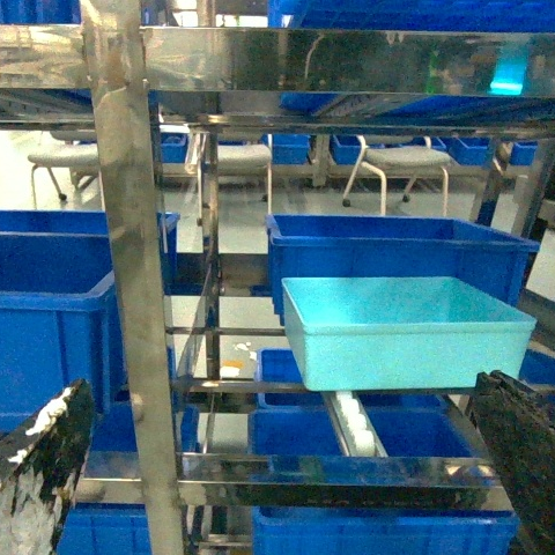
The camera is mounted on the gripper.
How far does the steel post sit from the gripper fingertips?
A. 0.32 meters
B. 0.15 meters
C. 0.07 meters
A.
